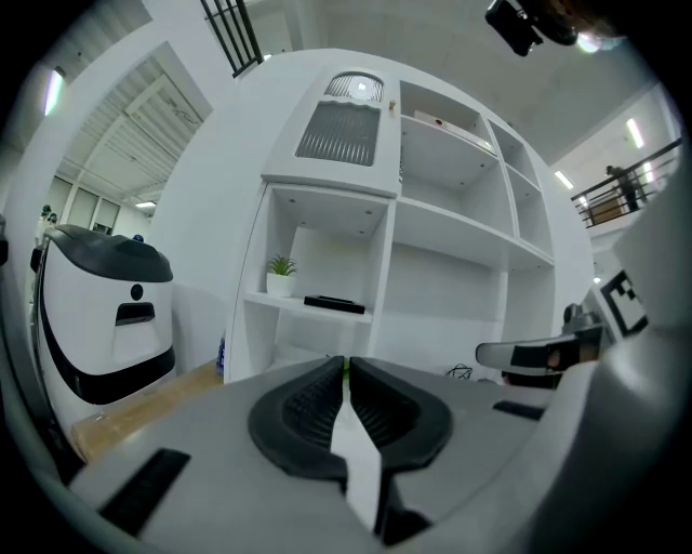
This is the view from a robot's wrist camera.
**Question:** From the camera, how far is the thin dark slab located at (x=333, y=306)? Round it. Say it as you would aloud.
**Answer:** Twenty-nine centimetres

